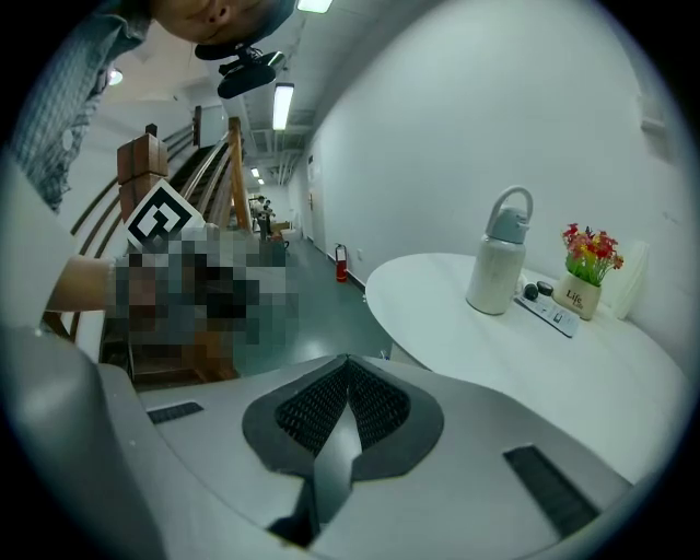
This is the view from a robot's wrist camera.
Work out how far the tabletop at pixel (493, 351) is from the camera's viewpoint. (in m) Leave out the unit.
0.175

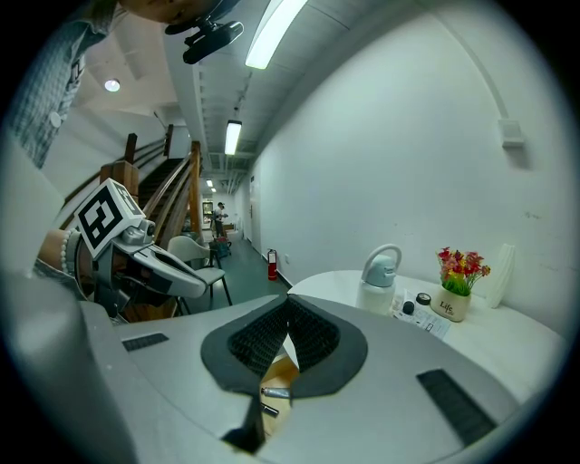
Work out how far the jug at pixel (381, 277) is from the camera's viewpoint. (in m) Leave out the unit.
0.238

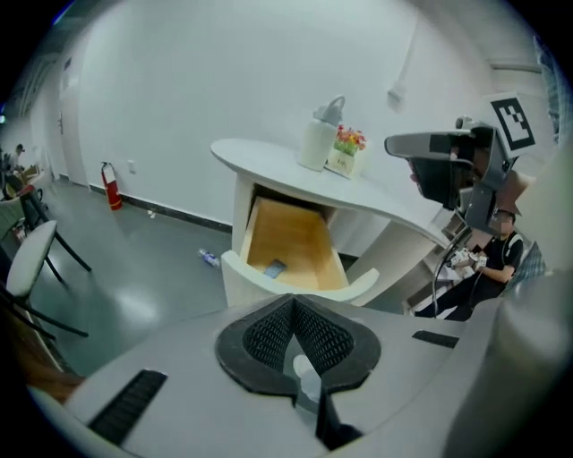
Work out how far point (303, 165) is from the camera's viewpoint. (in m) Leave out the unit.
0.361

